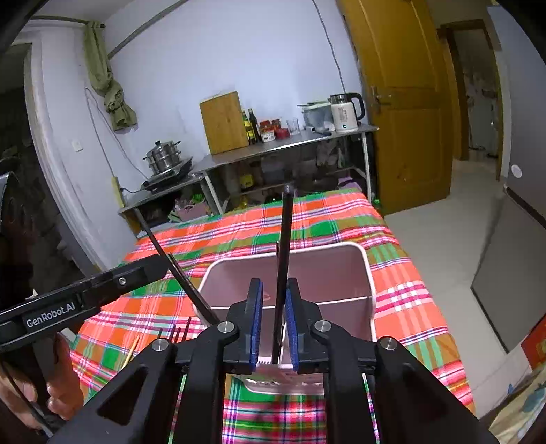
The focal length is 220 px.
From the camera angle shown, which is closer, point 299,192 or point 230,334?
point 230,334

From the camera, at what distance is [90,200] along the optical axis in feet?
3.291

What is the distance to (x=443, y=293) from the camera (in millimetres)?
843

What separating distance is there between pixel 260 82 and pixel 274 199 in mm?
915

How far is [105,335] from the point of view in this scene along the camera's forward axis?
30.4 cm

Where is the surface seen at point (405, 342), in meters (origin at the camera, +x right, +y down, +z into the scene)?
(0.158, 0.141, 0.190)

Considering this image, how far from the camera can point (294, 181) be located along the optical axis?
1.540 meters

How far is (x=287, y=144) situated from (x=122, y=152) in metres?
1.281

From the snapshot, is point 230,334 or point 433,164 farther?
point 433,164

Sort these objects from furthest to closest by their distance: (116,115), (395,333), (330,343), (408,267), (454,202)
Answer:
(454,202) → (116,115) → (408,267) → (395,333) → (330,343)

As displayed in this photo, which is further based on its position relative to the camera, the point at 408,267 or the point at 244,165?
the point at 244,165

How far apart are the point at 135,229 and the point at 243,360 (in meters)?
1.676

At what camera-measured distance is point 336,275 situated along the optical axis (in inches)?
7.43

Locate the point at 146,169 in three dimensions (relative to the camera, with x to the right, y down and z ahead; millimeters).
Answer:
(-1070, -455, 1568)

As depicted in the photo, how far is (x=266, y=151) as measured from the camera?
1.165 m

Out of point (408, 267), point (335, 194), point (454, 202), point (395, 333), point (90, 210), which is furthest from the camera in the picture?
point (454, 202)

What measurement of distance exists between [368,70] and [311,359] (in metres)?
1.497

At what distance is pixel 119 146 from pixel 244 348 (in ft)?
6.002

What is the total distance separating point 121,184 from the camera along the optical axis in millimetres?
1313

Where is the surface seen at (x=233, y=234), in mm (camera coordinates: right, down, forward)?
(-96, 30, 519)

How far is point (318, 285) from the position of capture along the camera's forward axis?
197 millimetres

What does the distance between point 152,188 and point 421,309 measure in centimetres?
148.9

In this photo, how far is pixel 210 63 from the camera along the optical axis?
1232mm
